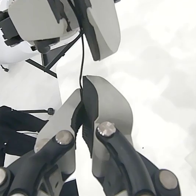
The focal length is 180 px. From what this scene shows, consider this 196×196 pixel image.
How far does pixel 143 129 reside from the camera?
0.312 m

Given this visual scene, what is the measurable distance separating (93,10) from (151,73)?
0.278 meters

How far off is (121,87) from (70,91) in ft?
0.526

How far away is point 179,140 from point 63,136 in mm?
237

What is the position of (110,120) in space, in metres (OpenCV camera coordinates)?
(0.005, 0.011, 0.088)

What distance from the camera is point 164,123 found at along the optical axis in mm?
293

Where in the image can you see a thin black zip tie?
(82,58)

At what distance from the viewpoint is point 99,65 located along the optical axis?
434 mm

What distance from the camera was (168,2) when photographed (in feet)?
1.166

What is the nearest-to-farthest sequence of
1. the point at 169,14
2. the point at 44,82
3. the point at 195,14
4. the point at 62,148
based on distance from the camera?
the point at 62,148 < the point at 195,14 < the point at 169,14 < the point at 44,82

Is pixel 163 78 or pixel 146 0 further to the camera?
pixel 146 0

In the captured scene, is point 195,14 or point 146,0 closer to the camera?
point 195,14

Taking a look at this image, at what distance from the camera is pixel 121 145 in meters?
0.078

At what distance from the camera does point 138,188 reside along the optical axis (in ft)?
0.214

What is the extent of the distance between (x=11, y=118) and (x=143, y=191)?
1028 mm

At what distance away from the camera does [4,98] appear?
6.518ft

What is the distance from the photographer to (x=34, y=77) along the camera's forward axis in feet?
5.709

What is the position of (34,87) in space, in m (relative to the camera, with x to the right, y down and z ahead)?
(-0.608, -0.082, 1.663)
